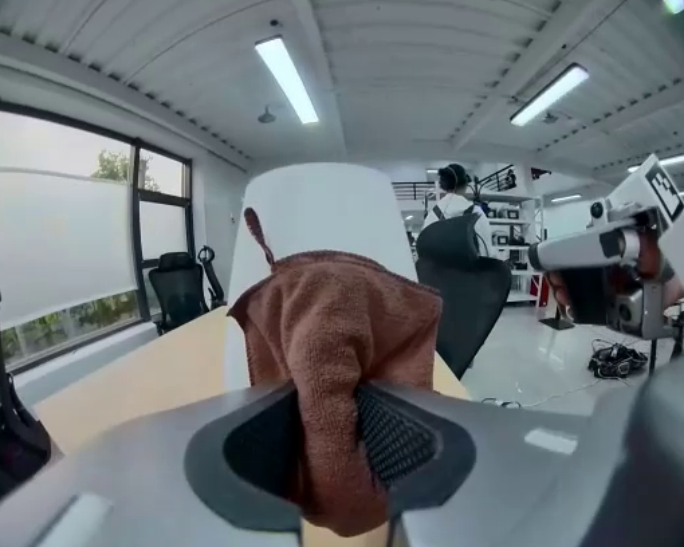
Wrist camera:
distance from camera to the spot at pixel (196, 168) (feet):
7.6
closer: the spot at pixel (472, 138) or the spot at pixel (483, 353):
spot at pixel (483, 353)
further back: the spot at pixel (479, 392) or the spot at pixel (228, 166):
spot at pixel (228, 166)
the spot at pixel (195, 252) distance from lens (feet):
8.1
